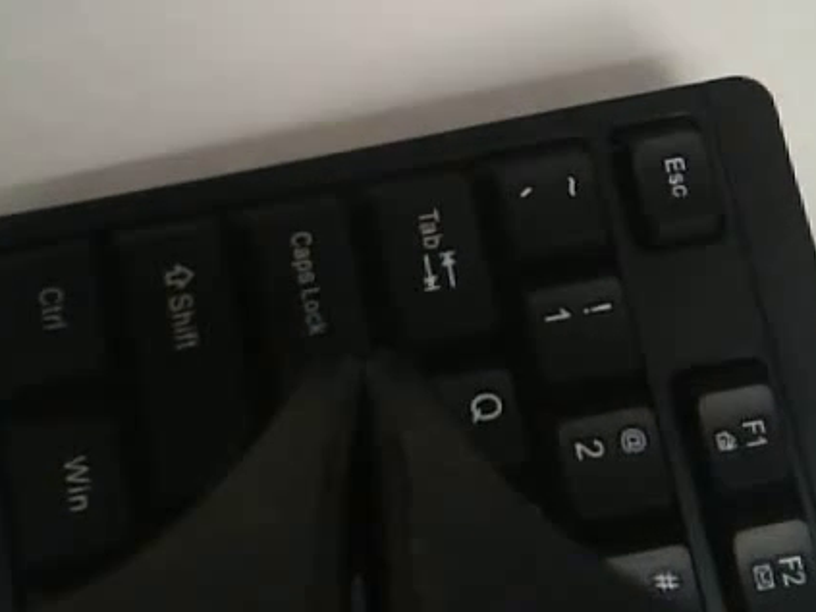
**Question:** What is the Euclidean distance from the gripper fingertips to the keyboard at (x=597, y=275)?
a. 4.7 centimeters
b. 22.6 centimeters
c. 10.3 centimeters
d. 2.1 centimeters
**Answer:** a. 4.7 centimeters

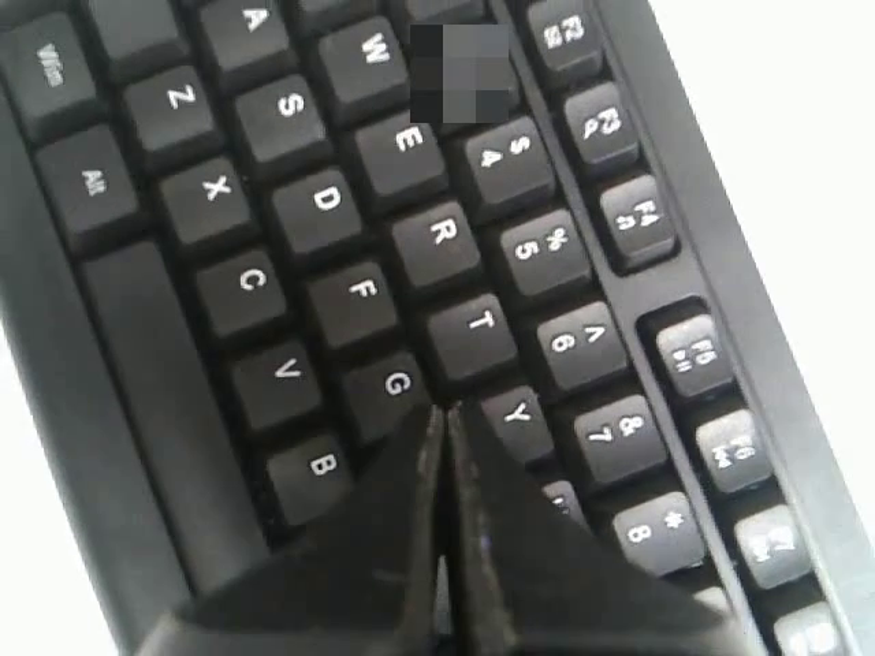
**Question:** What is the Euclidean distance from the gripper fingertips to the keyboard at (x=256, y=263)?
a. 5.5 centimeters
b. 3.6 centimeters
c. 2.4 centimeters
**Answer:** a. 5.5 centimeters

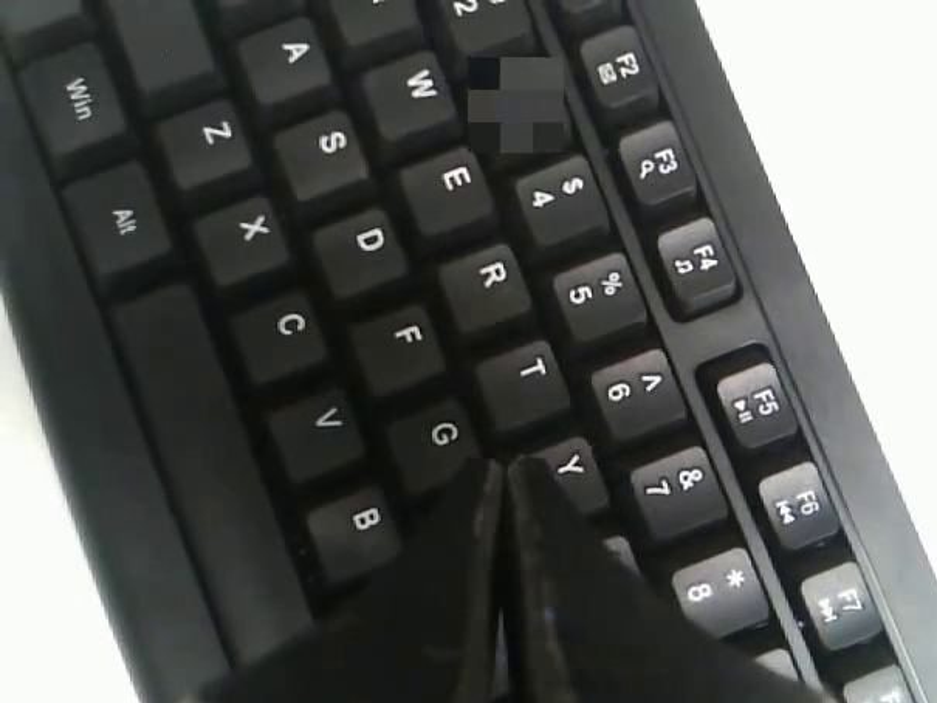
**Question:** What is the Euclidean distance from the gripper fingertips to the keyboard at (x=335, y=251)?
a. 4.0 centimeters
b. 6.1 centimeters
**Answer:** b. 6.1 centimeters

